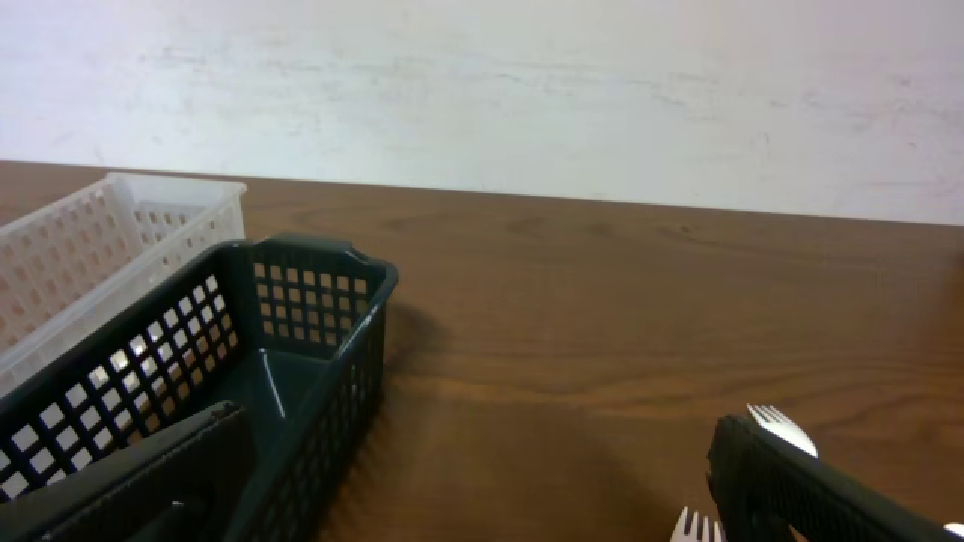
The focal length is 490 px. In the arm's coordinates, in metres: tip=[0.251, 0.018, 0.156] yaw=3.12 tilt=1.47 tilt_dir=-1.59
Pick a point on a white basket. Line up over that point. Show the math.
White basket: at (92, 249)
Where the gripper would land: below the image
Offset right in the image ~ -0.308 m
Offset up in the image ~ 0.272 m
Image right, in the arm's axes = (cos(yaw), sin(yaw)) = (cos(3.12), sin(3.12)) = (-1.000, 0.022)
Image up, in the arm's axes = (-sin(yaw), cos(yaw)) = (-0.022, -1.000)
Move = offset right * image right + offset up * image up = -0.308 * (-1.000, 0.022) + 0.272 * (-0.022, -1.000) = (0.302, -0.279) m
New position = tip + move = (0.251, 0.018) + (0.302, -0.279) = (0.553, -0.261) m
Length of the move = sqrt(0.302**2 + (-0.279)**2) = 0.411 m
Already lined up (within 0.02 m)? 0.411 >= 0.02, so no
